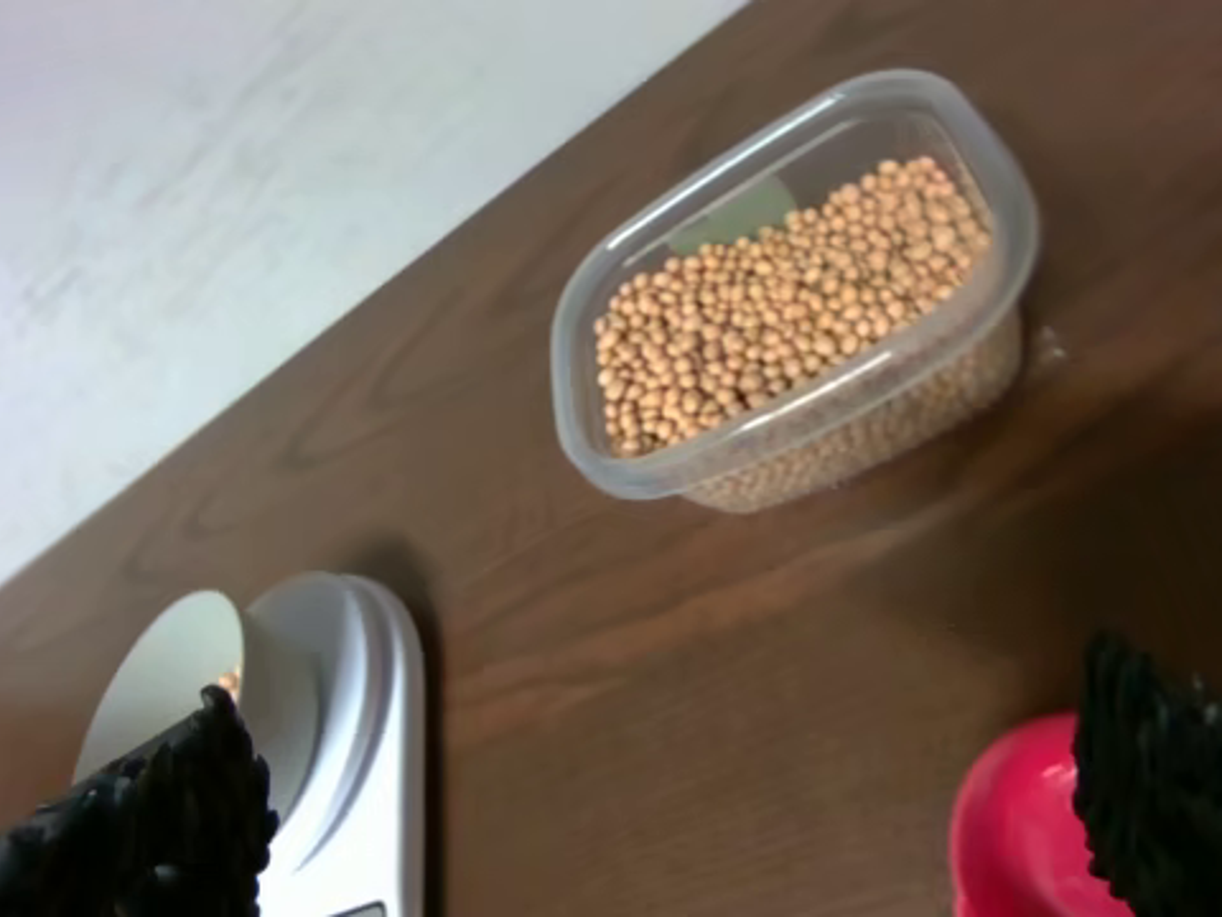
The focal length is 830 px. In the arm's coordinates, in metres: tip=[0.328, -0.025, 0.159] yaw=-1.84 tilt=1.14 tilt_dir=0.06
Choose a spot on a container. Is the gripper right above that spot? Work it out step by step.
Container: at (739, 462)
Where the gripper would land: (1002, 897)
Offset right in the image ≈ -0.037 m
Offset up in the image ≈ 0.112 m
Image right, in the arm's axes = (cos(yaw), sin(yaw)) = (cos(-1.84), sin(-1.84)) = (-0.266, -0.964)
Image up, in the arm's axes = (-sin(yaw), cos(yaw)) = (0.964, -0.266)
Move = offset right × image right + offset up × image up = -0.037 × (-0.266, -0.964) + 0.112 × (0.964, -0.266) = (0.118, 0.006) m
Target = tip + move = (0.328, -0.025) + (0.118, 0.006) = (0.446, -0.019) m
Length of the move = √(0.118² + 0.006²) = 0.118 m
Lined up (within 0.02 m)? 0.118 ≥ 0.02, so no
